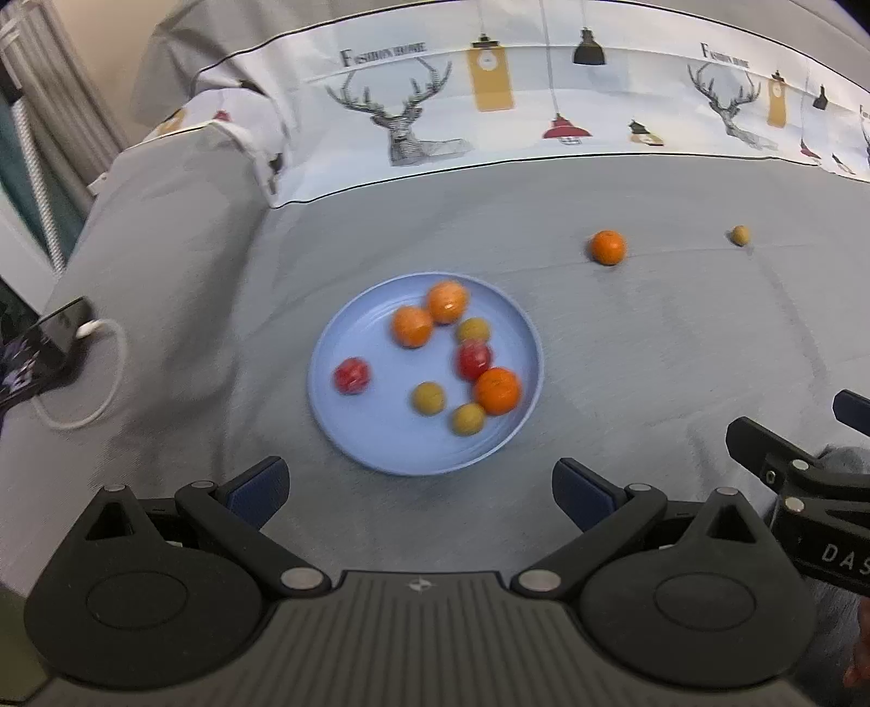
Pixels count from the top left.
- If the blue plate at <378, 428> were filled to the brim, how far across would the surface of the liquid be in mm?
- 190mm
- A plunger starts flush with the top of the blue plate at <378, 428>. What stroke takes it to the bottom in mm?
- 22mm
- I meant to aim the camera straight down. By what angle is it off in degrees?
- 32°
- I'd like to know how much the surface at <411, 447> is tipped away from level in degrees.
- 8°
